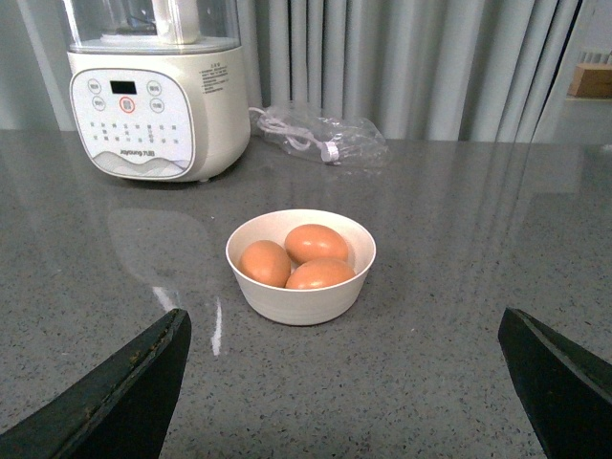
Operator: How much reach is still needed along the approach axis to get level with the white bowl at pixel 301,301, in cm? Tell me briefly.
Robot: About 12.7 cm, forward only.
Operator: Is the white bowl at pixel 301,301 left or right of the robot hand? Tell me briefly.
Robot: Left, judging by the image.
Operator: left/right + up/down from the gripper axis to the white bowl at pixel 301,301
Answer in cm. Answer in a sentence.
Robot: Move the gripper 1.2 cm to the left and 10.1 cm down.
